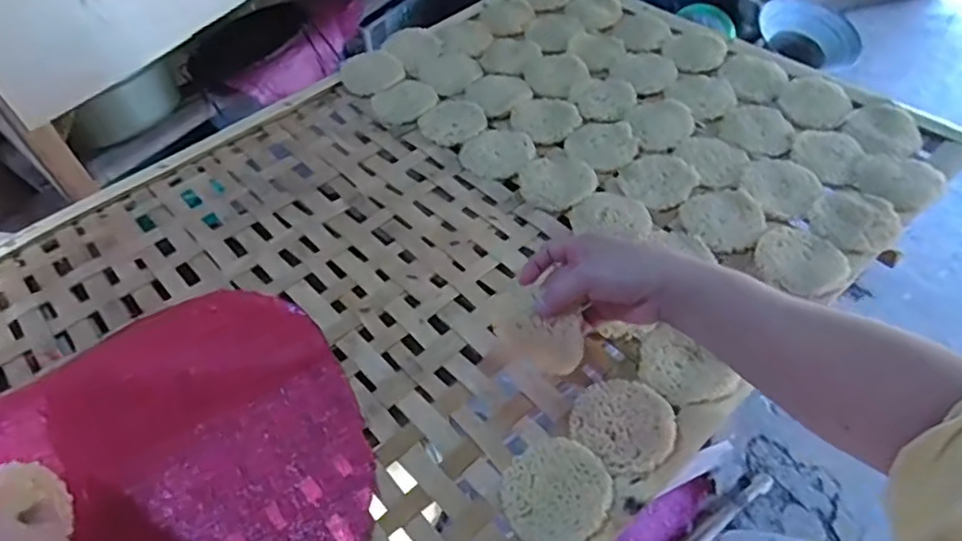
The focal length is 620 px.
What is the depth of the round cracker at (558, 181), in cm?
64.8
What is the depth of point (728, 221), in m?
0.60
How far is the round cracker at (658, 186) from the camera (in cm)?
64.3
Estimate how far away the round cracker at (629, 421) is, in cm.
48.3
